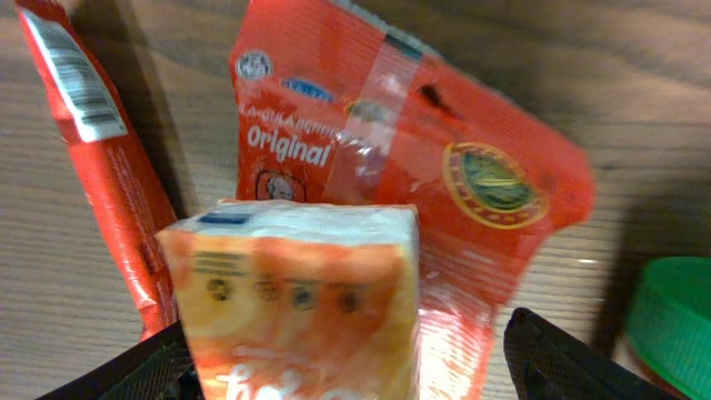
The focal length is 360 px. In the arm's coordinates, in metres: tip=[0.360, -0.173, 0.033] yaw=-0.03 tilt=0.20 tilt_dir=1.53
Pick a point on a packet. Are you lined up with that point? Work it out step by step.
Packet: pixel (127, 196)
Spot straight below the gripper: (355, 263)
Offset right in the image ≈ -0.068 m
Offset up in the image ≈ 0.030 m
Image right, in the arm's axes = (cos(yaw), sin(yaw)) = (cos(-0.03), sin(-0.03)) = (1.000, -0.030)
Image up, in the arm's axes = (-sin(yaw), cos(yaw)) = (0.030, 1.000)
Move = offset right * image right + offset up * image up = -0.068 * (1.000, -0.030) + 0.030 * (0.030, 1.000) = (-0.067, 0.032) m
Target = tip + move = (0.360, -0.173) + (-0.067, 0.032) = (0.293, -0.141) m
Length of the move = sqrt((-0.067)^2 + 0.032^2) = 0.074 m
Lined up (within 0.02 m)? 0.074 >= 0.02, so no
